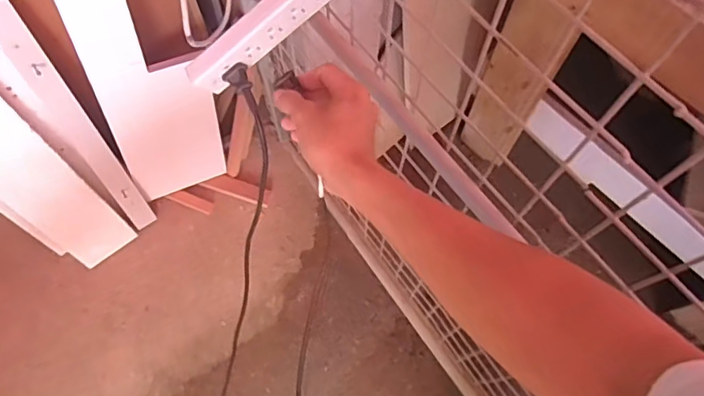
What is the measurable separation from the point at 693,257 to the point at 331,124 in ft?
3.36

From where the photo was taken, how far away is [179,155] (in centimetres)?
122.3

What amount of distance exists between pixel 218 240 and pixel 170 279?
0.15 m

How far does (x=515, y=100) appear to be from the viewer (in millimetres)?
1227

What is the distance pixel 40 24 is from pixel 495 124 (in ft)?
3.22

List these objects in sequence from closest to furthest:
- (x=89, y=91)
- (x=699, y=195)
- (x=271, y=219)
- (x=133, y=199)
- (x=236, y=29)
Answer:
(x=236, y=29) < (x=89, y=91) < (x=699, y=195) < (x=133, y=199) < (x=271, y=219)

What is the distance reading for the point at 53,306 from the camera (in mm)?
1267

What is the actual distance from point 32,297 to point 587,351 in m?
1.31

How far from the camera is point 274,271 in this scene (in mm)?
1365

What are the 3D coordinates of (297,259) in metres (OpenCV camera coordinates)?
(-0.144, 0.154, 1.385)

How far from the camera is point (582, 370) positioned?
34.5 cm

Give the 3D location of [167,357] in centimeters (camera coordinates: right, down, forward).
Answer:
(-44.8, 38.1, 128.6)

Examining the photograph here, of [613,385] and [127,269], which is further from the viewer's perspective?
[127,269]

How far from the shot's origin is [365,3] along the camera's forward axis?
1100 mm

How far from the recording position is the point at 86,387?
1.25m

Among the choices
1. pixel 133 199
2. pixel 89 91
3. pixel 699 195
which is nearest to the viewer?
pixel 89 91

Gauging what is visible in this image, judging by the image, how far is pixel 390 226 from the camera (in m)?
0.45

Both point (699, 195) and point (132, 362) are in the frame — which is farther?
point (132, 362)

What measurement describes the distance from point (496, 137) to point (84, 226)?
990 mm

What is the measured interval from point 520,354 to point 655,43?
0.67m

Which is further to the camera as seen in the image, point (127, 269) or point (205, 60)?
point (127, 269)

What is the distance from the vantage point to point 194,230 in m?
1.35

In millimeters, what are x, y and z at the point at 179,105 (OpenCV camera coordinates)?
(-379, -203, 1134)
